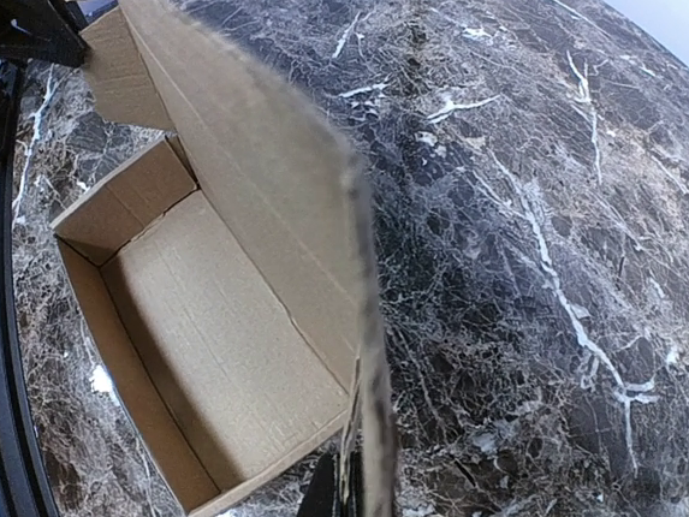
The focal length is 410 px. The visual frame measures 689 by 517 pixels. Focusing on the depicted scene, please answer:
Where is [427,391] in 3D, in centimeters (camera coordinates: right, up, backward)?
(4.3, -6.9, -20.4)

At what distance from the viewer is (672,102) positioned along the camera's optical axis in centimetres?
29.8

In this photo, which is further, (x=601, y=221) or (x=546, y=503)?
(x=601, y=221)

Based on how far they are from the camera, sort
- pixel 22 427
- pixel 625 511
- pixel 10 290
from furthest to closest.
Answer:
1. pixel 10 290
2. pixel 22 427
3. pixel 625 511

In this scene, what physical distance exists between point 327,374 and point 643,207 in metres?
0.25

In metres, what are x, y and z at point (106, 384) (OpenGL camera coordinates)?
(-0.144, -0.076, -0.213)

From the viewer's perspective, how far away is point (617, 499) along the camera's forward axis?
0.17m

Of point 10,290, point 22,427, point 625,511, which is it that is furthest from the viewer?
point 10,290

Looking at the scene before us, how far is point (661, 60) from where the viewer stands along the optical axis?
1.085 ft

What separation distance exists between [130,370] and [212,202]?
0.11 m

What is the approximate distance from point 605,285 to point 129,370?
28.2cm

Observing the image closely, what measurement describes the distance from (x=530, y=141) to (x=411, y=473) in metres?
0.24

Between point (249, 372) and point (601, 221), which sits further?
point (601, 221)

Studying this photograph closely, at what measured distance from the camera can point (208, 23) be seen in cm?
38.3

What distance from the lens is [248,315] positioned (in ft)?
0.72

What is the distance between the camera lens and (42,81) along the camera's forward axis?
0.38 m

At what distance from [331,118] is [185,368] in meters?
0.20

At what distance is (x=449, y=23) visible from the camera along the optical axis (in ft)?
1.16

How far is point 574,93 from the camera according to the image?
0.30 meters

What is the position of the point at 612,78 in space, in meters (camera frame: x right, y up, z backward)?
(0.257, 0.173, -0.312)

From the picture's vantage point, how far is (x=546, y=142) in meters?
0.28

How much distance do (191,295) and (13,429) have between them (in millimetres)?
166
